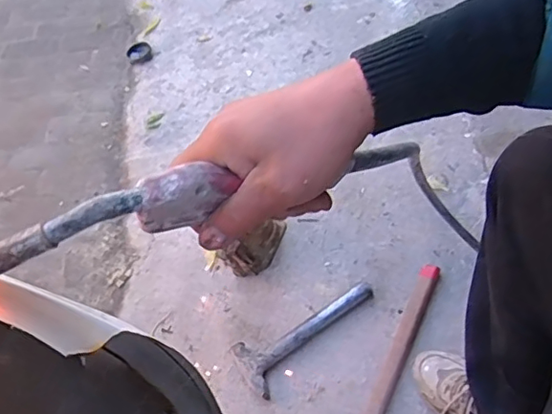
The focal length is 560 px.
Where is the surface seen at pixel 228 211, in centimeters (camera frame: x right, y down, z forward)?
(-3.1, 0.3, 36.2)

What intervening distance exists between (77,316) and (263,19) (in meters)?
1.42

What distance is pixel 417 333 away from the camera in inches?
39.20

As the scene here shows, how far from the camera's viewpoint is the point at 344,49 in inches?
59.01

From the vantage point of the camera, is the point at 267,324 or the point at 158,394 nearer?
the point at 158,394

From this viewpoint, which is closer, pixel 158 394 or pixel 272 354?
pixel 158 394

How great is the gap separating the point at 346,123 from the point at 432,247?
31.41 inches

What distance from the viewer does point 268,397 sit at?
1.01m

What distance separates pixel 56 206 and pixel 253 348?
0.68m

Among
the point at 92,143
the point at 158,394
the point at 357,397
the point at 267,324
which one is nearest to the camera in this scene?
the point at 158,394

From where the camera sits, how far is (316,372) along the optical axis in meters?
1.02

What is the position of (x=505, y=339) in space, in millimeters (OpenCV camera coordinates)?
(280, 162, 668)

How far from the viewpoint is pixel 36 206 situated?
4.769 feet

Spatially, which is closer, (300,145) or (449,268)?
(300,145)

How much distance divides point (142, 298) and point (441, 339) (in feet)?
2.11

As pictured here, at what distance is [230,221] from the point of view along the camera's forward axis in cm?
36.4

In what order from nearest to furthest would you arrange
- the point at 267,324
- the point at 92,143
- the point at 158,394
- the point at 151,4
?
1. the point at 158,394
2. the point at 267,324
3. the point at 92,143
4. the point at 151,4

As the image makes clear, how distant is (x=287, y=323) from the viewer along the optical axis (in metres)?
1.10

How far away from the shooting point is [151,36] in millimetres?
1809

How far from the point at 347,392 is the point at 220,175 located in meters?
0.72

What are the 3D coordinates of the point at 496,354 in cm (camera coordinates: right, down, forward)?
(28.1, 18.7, 69.6)

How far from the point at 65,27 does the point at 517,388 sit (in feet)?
5.73

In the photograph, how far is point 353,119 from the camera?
355mm
